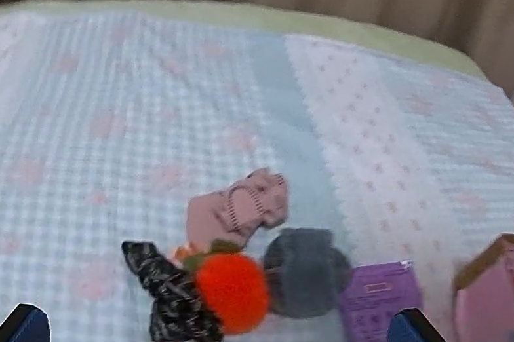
If the orange pompom got shoved toward the purple packet at (377, 292), would it move to the right from the camera's view?
yes
Which way should the wrist shift in the image, right or left, to go from hovering above the orange pompom to hovering above the purple packet at (377, 292)?
right
